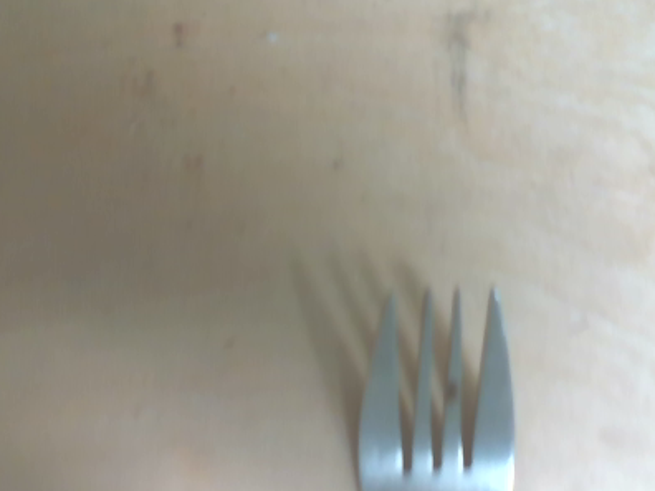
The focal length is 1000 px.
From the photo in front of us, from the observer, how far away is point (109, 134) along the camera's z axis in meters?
0.18

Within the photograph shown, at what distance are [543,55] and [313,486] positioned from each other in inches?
3.53

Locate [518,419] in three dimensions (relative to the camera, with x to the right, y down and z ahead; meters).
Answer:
(0.035, 0.032, 0.183)

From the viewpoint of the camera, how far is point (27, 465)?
180mm

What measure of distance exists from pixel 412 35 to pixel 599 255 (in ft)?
0.17

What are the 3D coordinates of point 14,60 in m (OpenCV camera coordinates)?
(-0.057, -0.034, 0.184)

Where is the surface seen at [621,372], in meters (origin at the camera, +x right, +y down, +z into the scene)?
(0.054, 0.023, 0.185)

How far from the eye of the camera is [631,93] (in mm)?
188

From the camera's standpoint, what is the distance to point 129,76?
18.5 cm

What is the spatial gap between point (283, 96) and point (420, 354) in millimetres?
54

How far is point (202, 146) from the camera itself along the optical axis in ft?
0.60

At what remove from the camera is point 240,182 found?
184 mm

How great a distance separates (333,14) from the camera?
187 millimetres

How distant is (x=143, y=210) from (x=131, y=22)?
0.113 feet

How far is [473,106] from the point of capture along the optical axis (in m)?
0.19

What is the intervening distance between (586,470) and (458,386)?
28 mm

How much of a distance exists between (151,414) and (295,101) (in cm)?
6.3

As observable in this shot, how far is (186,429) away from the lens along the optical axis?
18.1 cm
